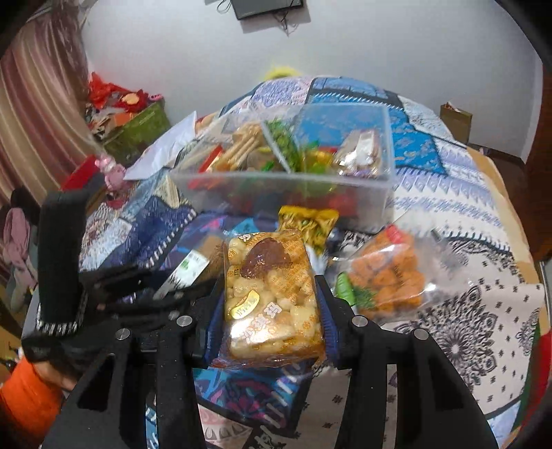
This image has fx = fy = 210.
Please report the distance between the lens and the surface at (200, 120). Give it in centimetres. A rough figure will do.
76 cm
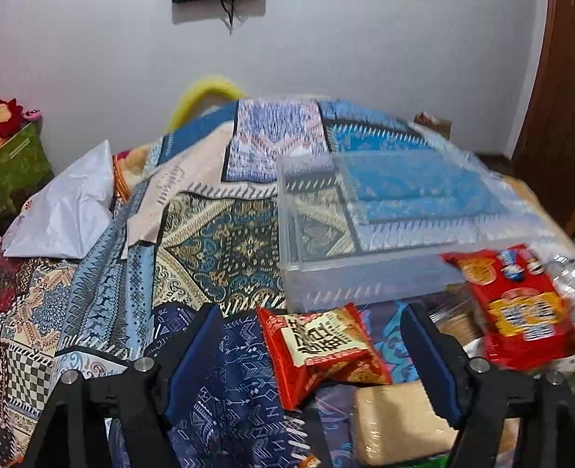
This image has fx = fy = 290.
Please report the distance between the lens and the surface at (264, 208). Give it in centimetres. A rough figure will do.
38 cm
